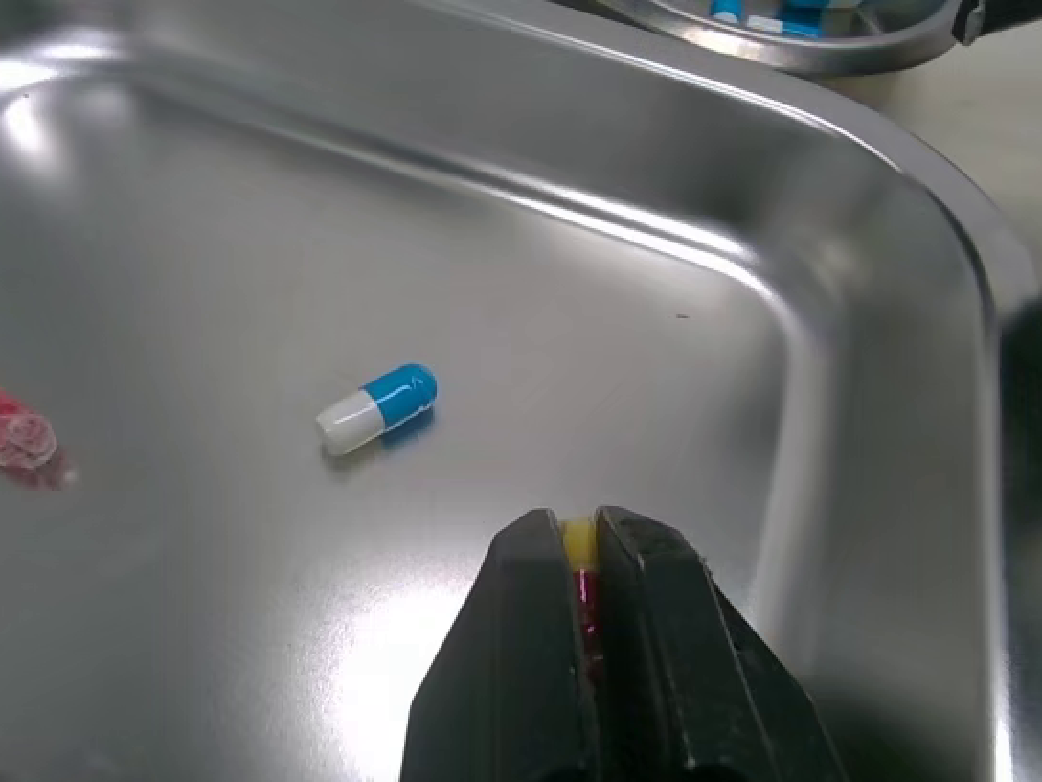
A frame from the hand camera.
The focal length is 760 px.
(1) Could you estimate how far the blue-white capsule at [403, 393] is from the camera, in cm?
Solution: 10.9
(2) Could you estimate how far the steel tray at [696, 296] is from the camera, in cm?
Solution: 13.5
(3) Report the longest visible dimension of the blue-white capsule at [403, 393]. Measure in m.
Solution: 0.019
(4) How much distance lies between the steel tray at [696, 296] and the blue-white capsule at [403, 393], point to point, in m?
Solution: 0.059
